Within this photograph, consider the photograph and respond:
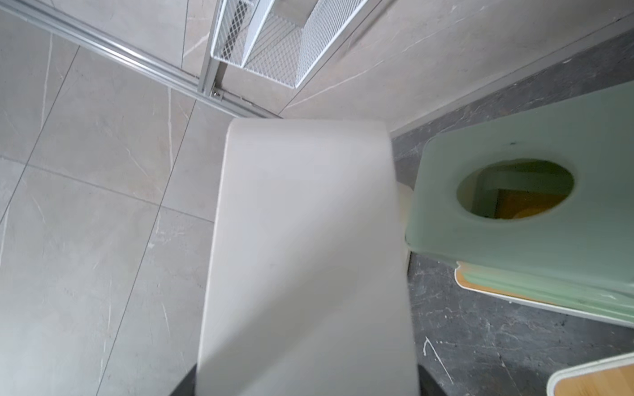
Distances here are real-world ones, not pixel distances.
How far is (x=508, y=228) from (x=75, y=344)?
30.17 inches

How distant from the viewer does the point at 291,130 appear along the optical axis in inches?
3.93

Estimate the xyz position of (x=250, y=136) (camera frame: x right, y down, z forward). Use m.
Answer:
(-0.022, -0.019, 0.098)

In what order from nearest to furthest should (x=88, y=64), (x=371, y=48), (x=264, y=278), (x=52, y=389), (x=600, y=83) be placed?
(x=264, y=278)
(x=600, y=83)
(x=371, y=48)
(x=52, y=389)
(x=88, y=64)

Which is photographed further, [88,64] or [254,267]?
[88,64]

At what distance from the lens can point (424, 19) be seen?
446mm

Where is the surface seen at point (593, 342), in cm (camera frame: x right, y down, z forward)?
(27.0, 13.2, 29.5)

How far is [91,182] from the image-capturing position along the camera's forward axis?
2.079ft

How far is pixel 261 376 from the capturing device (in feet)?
0.25

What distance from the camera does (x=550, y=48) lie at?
0.43 metres

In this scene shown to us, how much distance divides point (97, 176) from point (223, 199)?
70.6 centimetres

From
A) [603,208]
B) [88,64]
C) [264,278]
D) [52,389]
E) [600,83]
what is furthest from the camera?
[88,64]

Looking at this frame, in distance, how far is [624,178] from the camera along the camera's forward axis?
157 mm

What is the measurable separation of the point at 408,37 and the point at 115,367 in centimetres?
80.8

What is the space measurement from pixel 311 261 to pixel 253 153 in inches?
1.45

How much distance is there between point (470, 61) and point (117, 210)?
0.73m

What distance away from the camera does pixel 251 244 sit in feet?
0.28

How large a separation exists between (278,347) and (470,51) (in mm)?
526

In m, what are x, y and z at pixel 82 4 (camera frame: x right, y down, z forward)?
(-0.458, -0.352, 0.589)

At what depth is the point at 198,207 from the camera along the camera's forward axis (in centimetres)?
72.3

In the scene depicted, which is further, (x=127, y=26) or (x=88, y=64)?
(x=88, y=64)

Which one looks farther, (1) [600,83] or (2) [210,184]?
(2) [210,184]

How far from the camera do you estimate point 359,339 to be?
79mm
